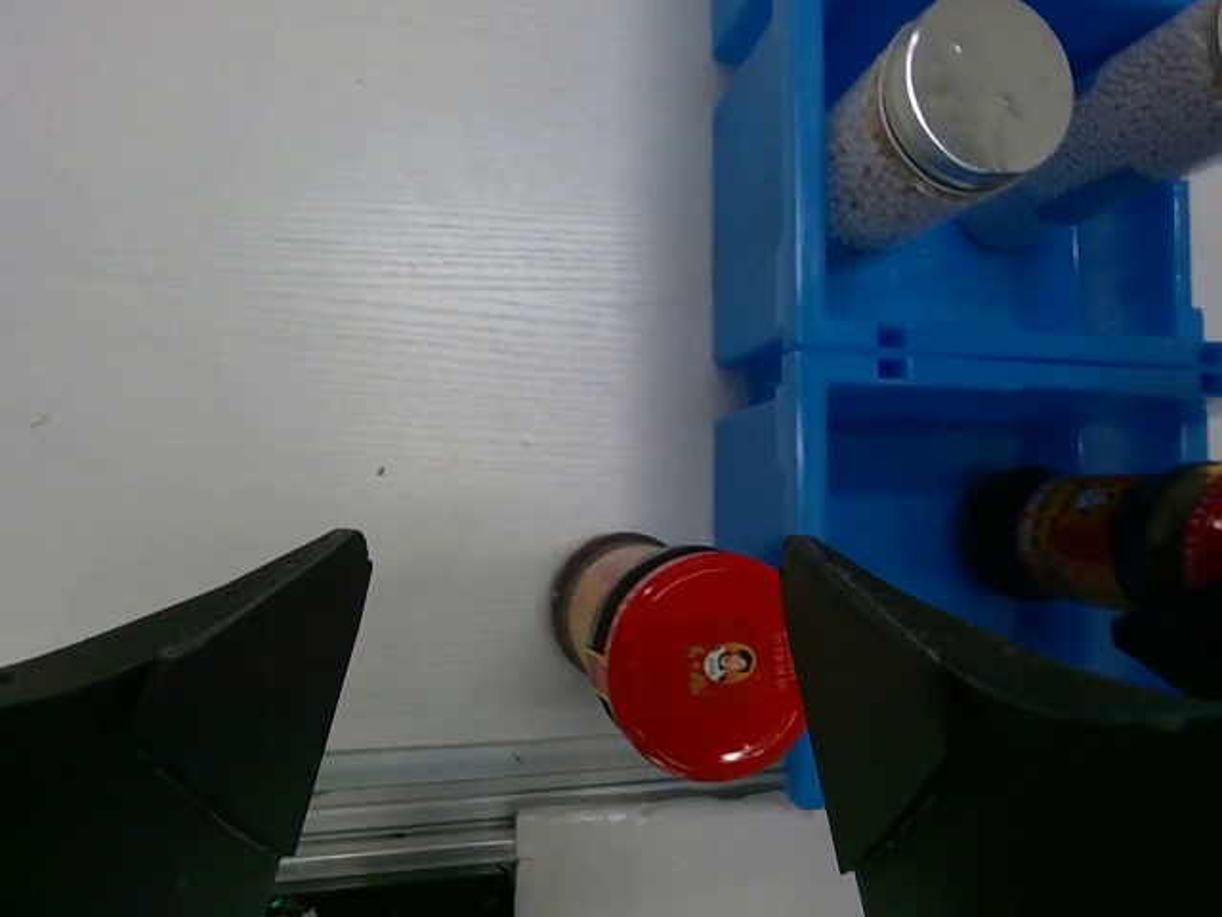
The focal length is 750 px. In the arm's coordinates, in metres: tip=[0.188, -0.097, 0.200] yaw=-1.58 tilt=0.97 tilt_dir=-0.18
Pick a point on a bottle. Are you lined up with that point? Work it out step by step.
Bottle: at (965, 104)
Where the gripper would land if lowered straight down: (487, 531)
Error right in the image ≈ 0.123 m
Error up in the image ≈ 0.126 m
Image right, in the arm's axes = (cos(yaw), sin(yaw)) = (cos(-1.58), sin(-1.58)) = (-0.009, -1.000)
Image up, in the arm's axes = (-sin(yaw), cos(yaw)) = (1.000, -0.009)
Move = error right × image right + error up × image up = 0.123 × (-0.009, -1.000) + 0.126 × (1.000, -0.009) = (0.125, -0.124) m
New position = tip + move = (0.188, -0.097) + (0.125, -0.124) = (0.313, -0.221) m
Length of the move = √(0.125² + (-0.124)²) = 0.176 m
Lined up (within 0.02 m)? 0.176 ≥ 0.02, so no
